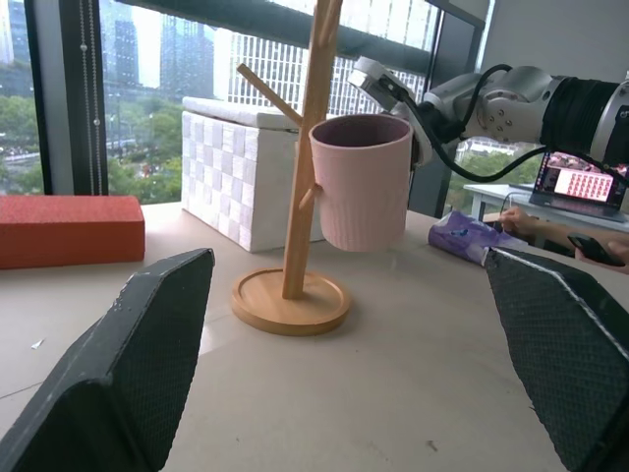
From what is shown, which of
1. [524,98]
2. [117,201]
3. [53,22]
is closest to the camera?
[524,98]

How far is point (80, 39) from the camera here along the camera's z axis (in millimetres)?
698

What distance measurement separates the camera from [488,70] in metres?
0.375

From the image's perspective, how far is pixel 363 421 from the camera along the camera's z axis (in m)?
0.272

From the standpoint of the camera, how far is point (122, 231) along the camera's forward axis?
445 millimetres

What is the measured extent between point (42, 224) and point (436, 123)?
0.426 metres

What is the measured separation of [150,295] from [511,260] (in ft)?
0.257

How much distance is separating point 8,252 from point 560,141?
55.8 centimetres

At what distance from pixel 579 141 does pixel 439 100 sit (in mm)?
128

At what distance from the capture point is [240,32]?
91.6cm

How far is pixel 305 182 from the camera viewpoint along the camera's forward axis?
0.345 metres

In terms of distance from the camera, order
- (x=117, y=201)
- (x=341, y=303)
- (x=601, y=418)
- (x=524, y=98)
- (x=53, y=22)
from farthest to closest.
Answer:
(x=53, y=22) → (x=117, y=201) → (x=341, y=303) → (x=524, y=98) → (x=601, y=418)

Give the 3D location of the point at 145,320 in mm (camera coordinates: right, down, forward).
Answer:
(-29, 14, 65)

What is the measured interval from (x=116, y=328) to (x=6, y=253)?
0.454 m

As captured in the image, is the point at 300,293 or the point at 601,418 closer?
the point at 601,418

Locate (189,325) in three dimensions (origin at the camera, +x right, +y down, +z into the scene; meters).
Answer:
(-0.027, 0.019, 0.083)

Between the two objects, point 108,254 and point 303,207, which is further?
point 108,254

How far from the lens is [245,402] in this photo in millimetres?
275

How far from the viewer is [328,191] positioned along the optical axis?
302 mm

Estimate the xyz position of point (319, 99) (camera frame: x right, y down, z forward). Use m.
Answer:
(0.004, -0.115, 0.323)

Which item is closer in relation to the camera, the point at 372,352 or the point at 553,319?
the point at 553,319

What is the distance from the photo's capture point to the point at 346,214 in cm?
30.5

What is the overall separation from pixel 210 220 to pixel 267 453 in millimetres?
416
